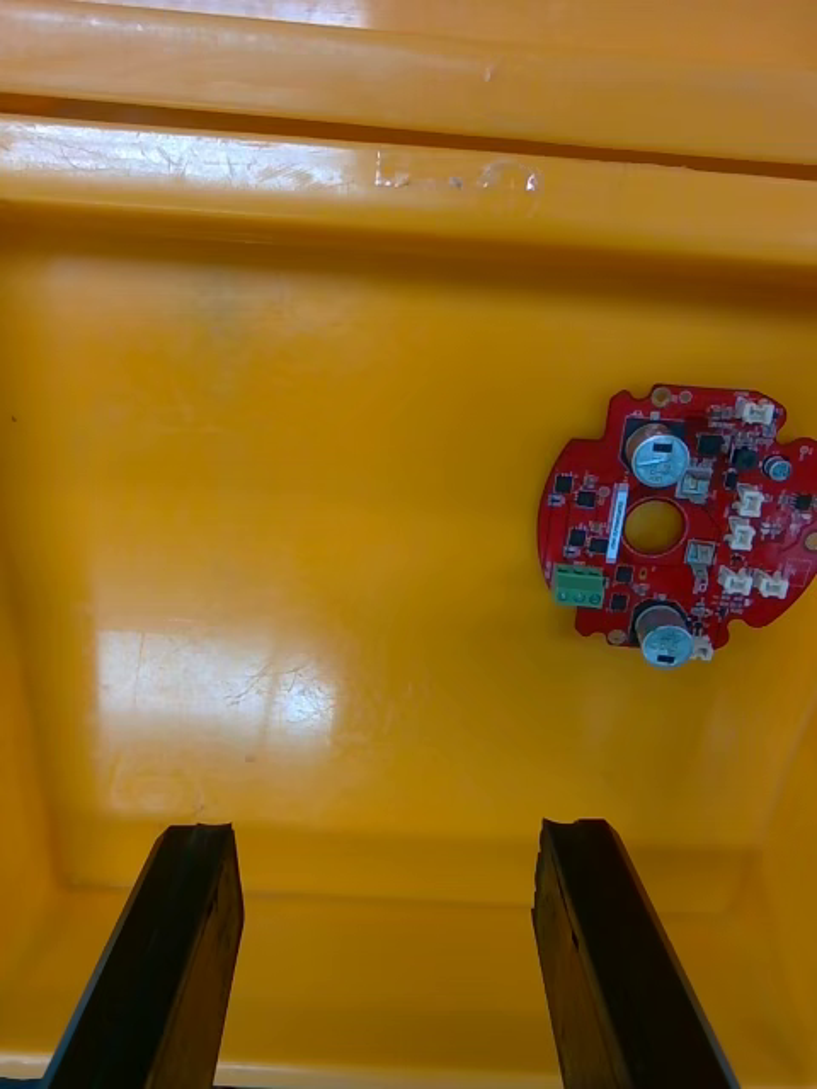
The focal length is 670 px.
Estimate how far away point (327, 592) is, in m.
0.236
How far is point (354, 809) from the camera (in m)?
0.275
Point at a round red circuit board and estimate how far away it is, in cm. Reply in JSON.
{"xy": [673, 519], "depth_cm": 21.8}
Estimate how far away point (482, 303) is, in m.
0.197
